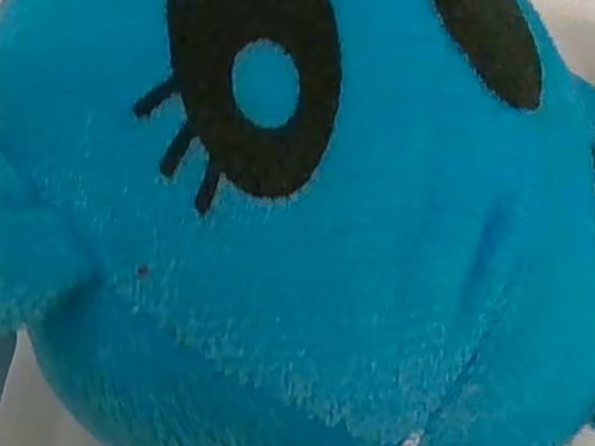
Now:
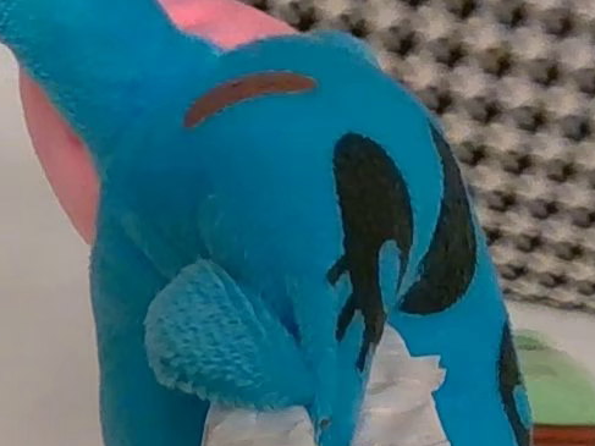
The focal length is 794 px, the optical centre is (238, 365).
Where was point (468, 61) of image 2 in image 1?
out of view
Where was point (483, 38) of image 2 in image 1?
out of view
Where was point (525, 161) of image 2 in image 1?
out of view
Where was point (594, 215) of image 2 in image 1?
out of view
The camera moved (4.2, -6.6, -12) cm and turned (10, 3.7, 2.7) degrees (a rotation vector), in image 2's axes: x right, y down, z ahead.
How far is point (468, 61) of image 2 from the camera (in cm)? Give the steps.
Same point in image 1: out of view, so can't triangulate
Estimated depth ~ 39.5 cm
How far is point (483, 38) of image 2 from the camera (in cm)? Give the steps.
Same point in image 1: out of view, so can't triangulate
Estimated depth ~ 38.9 cm
